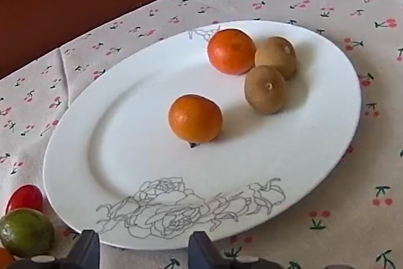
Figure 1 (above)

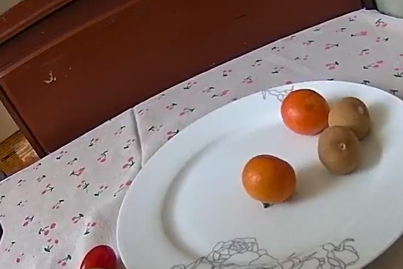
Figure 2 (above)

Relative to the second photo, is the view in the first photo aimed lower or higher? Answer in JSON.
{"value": "lower"}
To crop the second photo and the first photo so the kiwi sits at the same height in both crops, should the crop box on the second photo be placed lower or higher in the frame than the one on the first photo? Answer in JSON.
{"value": "lower"}
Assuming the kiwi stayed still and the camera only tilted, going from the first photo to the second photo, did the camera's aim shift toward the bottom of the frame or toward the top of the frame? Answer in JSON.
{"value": "toward the top of the frame"}
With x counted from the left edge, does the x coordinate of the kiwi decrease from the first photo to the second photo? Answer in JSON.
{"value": "no"}
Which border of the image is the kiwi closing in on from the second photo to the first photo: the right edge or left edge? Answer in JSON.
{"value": "left edge"}
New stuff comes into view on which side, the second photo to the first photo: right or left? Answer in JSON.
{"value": "right"}
